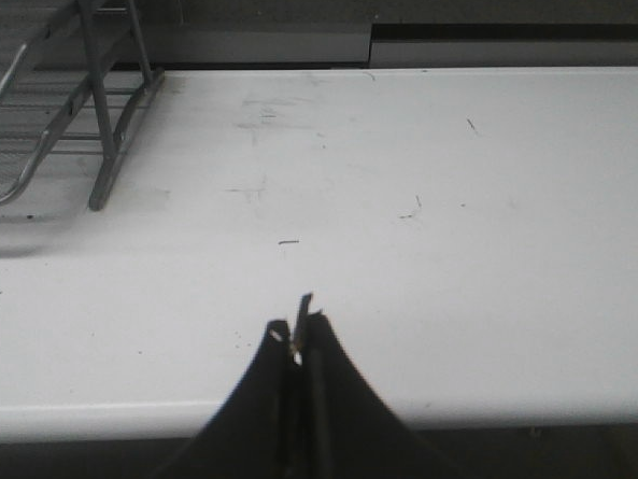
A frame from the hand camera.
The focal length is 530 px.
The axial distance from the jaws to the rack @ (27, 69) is 25.7 centimetres.
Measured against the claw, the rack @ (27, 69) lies left.
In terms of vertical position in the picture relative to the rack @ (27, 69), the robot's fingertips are further down.
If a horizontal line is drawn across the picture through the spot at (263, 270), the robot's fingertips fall below it.
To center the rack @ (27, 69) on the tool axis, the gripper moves 17.5 centimetres left and 3.7 centimetres up.
